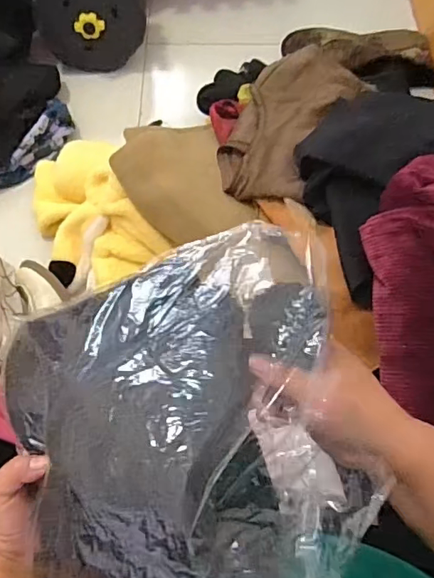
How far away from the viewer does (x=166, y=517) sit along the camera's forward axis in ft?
0.991

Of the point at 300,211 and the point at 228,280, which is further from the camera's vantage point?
the point at 300,211

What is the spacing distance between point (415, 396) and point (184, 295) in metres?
0.330

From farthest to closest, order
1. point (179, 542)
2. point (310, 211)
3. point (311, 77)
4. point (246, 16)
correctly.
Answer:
1. point (246, 16)
2. point (311, 77)
3. point (310, 211)
4. point (179, 542)

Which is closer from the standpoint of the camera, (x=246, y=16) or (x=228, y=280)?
(x=228, y=280)

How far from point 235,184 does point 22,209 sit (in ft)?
1.379

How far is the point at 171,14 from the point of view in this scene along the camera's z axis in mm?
1213

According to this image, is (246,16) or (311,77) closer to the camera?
(311,77)

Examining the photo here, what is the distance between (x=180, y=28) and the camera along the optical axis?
119.8 cm

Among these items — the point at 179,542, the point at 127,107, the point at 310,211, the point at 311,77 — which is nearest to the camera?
the point at 179,542

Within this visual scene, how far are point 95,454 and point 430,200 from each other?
0.457 m

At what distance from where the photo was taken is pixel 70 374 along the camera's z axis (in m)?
0.371

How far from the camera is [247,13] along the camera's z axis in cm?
123.5

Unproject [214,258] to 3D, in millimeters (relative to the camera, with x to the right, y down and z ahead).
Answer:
(-2, -24, 417)

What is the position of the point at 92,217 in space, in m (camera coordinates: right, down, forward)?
(-0.203, -0.116, 0.847)

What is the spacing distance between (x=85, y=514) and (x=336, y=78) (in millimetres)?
730

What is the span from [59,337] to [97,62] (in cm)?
86.3

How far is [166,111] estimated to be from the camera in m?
1.238

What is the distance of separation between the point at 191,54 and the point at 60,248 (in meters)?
0.609

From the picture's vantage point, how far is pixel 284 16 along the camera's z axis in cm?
122.5

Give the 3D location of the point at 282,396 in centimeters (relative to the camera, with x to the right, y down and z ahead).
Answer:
(5.0, 8.2, 39.6)

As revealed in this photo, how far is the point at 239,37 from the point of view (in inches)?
47.30

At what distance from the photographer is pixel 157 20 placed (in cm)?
119.1
